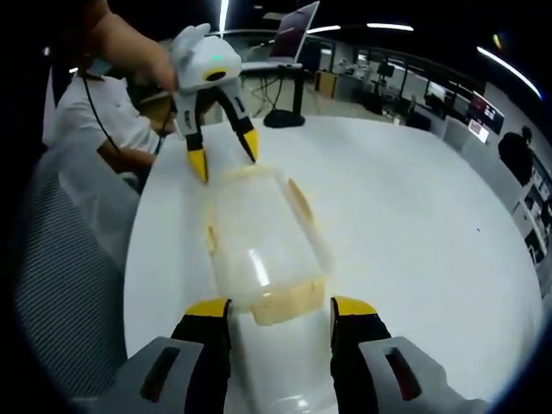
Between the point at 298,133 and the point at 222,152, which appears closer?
the point at 222,152

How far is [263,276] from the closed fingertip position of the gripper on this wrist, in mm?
44

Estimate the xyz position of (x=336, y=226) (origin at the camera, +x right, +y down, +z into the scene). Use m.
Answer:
(0.068, 0.016, 0.208)

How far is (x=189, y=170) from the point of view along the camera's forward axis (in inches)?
10.65

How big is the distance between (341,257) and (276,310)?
0.087m

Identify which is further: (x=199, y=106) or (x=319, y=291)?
(x=199, y=106)

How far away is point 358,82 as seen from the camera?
3570mm

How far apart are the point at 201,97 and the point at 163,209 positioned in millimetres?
160

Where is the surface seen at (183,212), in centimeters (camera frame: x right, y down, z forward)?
(-12.2, 0.0, 21.1)

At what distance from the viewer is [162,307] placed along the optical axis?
0.131 m

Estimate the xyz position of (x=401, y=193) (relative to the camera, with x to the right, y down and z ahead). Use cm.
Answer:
(20.9, -3.3, 26.1)

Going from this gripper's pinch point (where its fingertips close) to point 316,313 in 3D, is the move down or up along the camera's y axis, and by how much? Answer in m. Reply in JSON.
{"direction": "down", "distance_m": 0.034}

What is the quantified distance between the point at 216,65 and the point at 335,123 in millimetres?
405

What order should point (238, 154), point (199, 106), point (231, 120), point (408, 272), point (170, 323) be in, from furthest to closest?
1. point (238, 154)
2. point (231, 120)
3. point (199, 106)
4. point (408, 272)
5. point (170, 323)

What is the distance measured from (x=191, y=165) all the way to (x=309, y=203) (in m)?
0.209

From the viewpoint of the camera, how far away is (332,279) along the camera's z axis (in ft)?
0.536

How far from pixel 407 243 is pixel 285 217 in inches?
6.45

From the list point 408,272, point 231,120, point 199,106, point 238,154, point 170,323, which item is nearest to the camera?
point 170,323

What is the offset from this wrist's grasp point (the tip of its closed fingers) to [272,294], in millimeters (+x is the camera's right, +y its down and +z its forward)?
(-17, 16, 20)

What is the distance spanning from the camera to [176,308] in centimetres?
13.3

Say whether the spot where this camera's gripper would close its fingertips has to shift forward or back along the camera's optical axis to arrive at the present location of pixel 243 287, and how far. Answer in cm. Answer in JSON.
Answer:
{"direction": "forward", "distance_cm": 2.7}

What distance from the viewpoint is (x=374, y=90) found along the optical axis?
3529 mm

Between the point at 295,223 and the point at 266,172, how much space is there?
0.104 meters

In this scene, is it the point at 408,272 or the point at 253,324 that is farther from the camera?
the point at 408,272

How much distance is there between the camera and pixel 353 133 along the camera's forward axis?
41.8 cm

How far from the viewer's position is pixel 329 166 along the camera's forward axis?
295mm

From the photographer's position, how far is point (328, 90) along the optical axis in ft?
12.895
